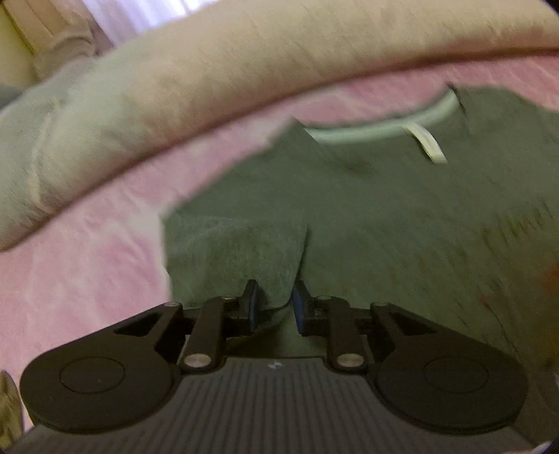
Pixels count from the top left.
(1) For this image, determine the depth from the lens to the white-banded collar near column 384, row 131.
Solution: 0.209 m
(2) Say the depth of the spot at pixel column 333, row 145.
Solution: 0.216 m
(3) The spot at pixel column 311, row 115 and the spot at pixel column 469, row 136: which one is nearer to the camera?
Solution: the spot at pixel column 469, row 136
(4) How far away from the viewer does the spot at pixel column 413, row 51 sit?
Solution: 0.231 m
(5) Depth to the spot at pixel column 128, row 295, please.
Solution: 0.205 m
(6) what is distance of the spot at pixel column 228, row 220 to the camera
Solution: 0.202 m
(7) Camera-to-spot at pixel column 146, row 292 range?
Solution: 0.201 m
